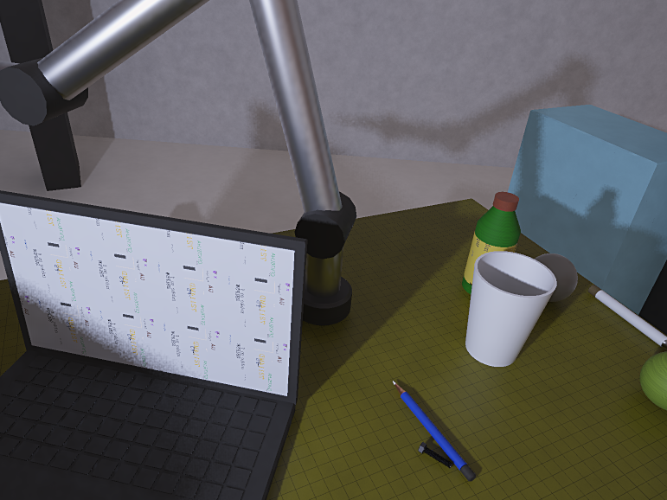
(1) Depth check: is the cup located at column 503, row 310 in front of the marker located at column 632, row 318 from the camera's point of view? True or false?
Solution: true
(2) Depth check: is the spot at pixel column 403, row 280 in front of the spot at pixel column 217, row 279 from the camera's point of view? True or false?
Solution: false
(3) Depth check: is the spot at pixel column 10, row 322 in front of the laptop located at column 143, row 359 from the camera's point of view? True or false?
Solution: false
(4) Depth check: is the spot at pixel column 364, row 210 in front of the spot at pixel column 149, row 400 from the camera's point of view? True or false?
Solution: false
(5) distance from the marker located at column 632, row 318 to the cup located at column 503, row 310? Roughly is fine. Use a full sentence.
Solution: As the crow flies, the marker located at column 632, row 318 to the cup located at column 503, row 310 is 25 cm.
